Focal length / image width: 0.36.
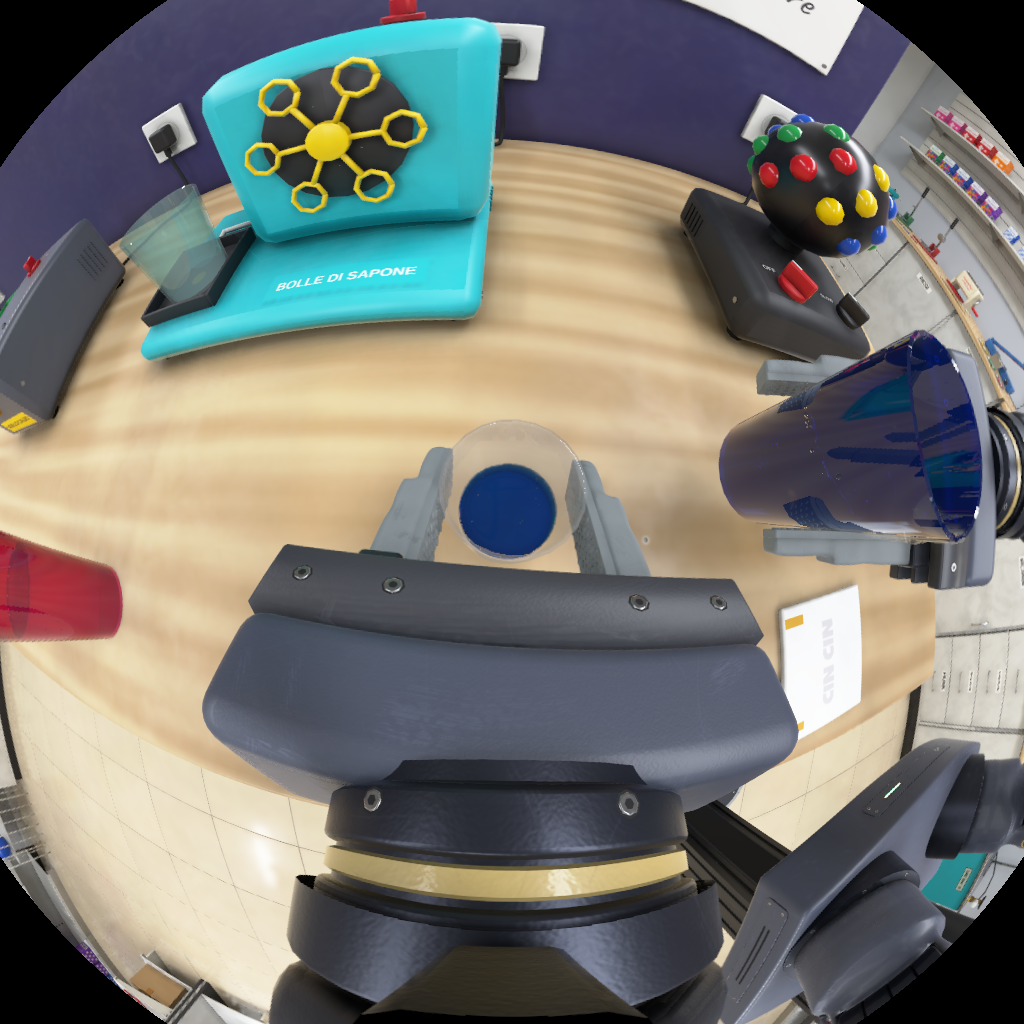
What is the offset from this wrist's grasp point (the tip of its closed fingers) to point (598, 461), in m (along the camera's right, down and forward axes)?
(0.050, -0.012, 0.045)

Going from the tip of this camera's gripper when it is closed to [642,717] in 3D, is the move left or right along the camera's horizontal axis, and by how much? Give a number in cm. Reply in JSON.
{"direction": "right", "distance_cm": 2.1}

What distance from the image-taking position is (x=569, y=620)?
0.068m

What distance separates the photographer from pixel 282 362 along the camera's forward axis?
0.210 m

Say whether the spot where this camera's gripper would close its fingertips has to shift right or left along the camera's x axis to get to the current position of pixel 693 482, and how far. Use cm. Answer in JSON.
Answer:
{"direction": "right", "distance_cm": 11.2}

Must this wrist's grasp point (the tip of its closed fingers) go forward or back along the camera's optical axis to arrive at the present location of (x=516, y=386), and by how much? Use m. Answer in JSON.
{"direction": "forward", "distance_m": 0.053}

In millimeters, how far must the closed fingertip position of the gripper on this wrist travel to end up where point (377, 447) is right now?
87

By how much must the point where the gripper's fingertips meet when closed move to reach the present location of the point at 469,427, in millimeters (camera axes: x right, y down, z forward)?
(-24, -31, 44)

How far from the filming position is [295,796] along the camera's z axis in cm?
14.6

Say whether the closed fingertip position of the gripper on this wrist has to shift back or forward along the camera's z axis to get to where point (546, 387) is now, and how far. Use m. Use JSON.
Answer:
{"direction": "forward", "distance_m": 0.055}

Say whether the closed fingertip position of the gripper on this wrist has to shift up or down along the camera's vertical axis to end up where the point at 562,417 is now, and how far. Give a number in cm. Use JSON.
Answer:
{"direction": "up", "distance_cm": 3.9}

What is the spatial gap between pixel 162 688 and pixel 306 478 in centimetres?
18.4

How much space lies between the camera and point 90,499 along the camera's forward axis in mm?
171

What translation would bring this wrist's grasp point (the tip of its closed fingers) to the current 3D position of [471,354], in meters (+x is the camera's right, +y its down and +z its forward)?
(-0.025, -0.082, 0.057)

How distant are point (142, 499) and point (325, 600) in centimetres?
26.4

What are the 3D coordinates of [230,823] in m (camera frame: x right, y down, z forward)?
(-1.047, 1.159, 0.740)

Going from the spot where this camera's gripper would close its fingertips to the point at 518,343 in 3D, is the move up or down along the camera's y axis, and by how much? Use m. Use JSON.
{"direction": "up", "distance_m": 0.092}

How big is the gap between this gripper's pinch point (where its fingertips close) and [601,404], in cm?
9.2

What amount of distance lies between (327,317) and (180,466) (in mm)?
148

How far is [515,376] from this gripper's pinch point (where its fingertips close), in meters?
0.086
